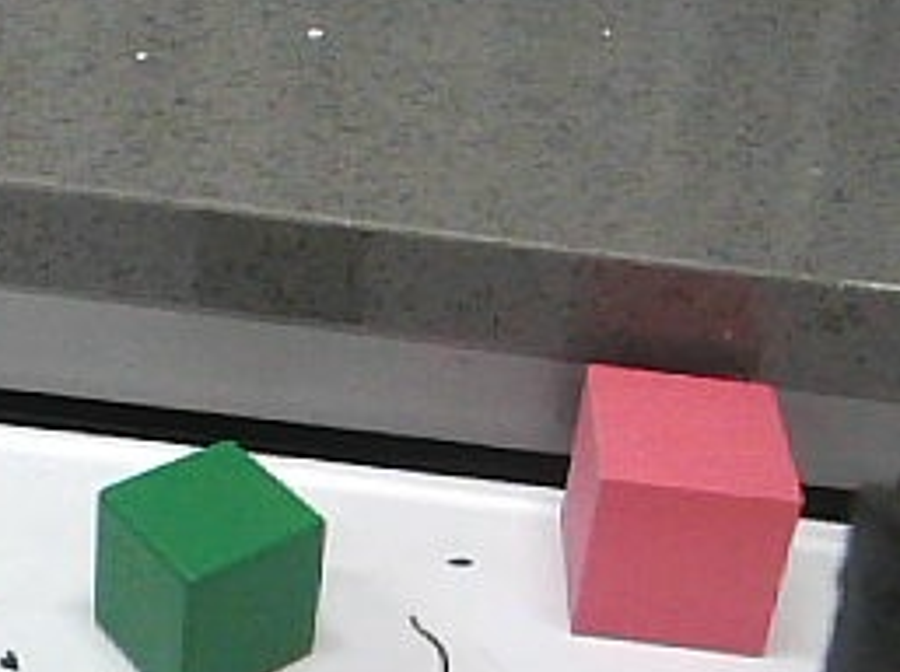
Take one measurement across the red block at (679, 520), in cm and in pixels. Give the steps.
Real span ≈ 8.2 cm
Opposite edges: (664, 643), (697, 379)
Span in pixels = √((697 - 664)² + (643 - 379)²) = 266 px
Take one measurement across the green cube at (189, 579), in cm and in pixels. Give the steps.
Real span ≈ 7.2 cm
Opposite edges: (104, 622), (317, 516)
Span in pixels = √((317 - 104)² + (622 - 516)²) = 238 px
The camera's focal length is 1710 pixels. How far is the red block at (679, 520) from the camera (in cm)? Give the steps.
Depth = focal length · real span / span in pixels = 1710 · 8.2 / 266 = 52.7 cm
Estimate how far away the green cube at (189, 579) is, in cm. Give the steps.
Depth = focal length · real span / span in pixels = 1710 · 7.2 / 238 = 51.7 cm
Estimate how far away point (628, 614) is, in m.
0.525
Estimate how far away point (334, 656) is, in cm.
51.3
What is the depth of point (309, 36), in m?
0.686
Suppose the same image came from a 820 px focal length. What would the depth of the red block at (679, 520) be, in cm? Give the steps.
Depth = focal length · real span / span in pixels = 820 · 8.2 / 266 = 25.3 cm
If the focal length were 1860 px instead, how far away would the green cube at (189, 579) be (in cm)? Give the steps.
Depth = focal length · real span / span in pixels = 1860 · 7.2 / 238 = 56.3 cm
